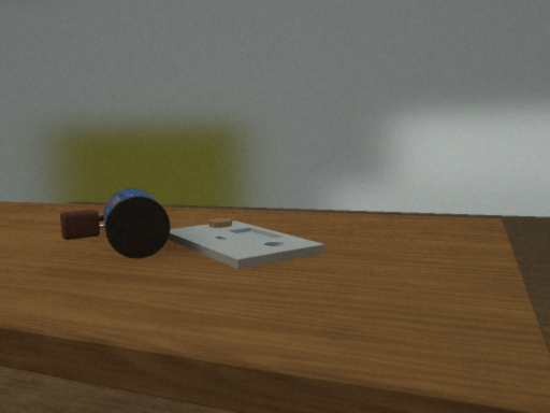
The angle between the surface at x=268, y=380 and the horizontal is 90°.
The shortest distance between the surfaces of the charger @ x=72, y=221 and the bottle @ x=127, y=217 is 1.1 centimeters.
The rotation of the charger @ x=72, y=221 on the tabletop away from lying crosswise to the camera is 32°.
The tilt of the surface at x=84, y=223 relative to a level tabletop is 90°.
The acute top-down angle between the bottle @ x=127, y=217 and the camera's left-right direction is 70°.
